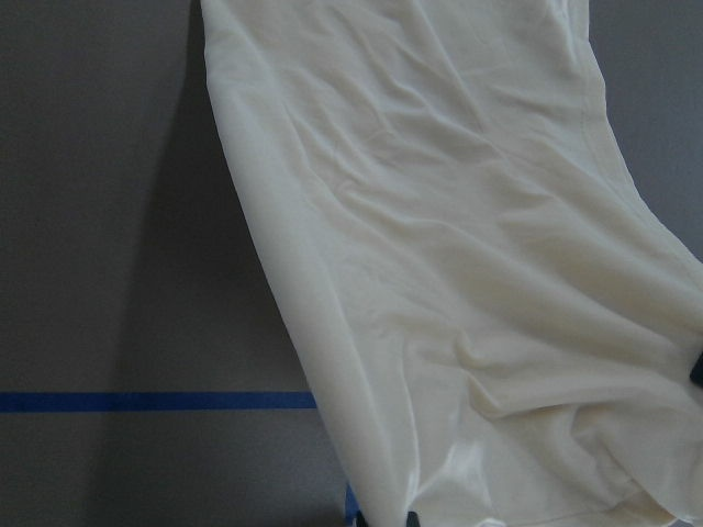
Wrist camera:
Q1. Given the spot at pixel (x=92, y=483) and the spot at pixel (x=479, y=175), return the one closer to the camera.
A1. the spot at pixel (x=92, y=483)

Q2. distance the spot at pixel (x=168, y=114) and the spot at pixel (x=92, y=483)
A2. 7.9 in

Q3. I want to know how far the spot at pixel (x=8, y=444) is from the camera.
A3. 10.0 in

